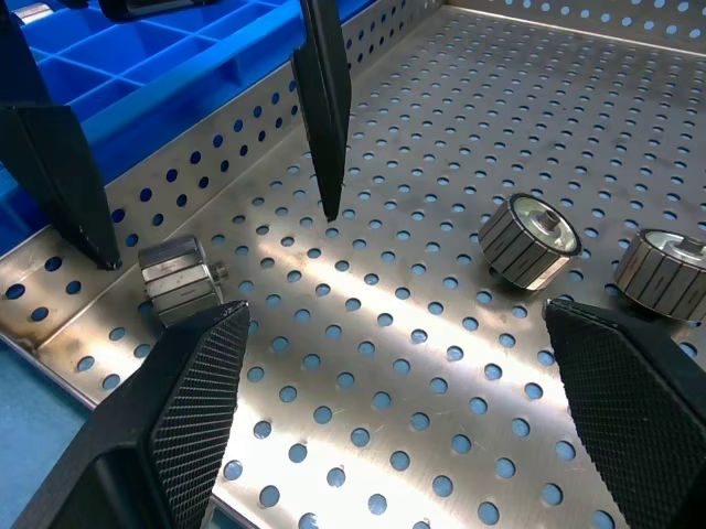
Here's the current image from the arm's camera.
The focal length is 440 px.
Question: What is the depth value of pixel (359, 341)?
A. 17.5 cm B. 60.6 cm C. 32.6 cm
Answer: A

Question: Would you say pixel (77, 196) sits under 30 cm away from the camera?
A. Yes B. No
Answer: A

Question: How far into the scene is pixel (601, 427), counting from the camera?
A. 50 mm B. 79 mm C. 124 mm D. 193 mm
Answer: B

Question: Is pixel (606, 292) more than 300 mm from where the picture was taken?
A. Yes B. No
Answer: B

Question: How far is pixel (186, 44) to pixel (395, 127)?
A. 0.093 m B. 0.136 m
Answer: B

